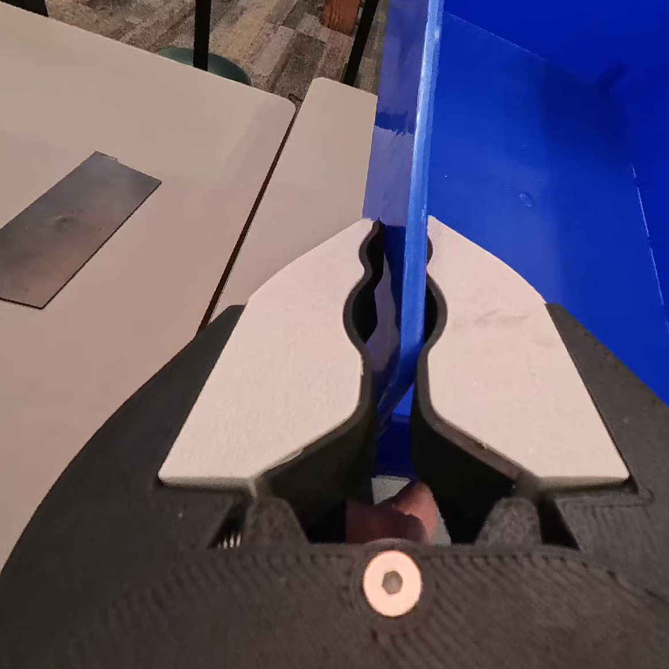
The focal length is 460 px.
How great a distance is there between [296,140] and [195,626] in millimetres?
537

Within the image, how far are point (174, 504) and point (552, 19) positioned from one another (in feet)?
1.087

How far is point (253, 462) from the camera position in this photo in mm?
70

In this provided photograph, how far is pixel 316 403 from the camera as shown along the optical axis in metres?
0.077

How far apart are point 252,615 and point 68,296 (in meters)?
0.409

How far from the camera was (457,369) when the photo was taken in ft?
0.259

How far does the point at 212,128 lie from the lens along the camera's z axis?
22.36 inches

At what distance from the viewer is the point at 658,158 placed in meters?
0.253

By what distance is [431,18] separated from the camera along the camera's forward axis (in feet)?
0.395

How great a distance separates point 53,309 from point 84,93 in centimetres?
31.3

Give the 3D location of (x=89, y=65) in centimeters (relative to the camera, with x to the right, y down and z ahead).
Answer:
(-30.4, -34.3, 57.8)

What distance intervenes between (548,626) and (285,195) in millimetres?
456

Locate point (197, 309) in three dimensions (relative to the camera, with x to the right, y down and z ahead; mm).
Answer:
(-115, -28, 422)

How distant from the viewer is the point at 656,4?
235 mm

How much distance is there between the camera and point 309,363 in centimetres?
8.3

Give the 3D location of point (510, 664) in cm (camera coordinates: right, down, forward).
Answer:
(1.7, 3.0, 4.7)

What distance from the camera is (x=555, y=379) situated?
2.96 inches
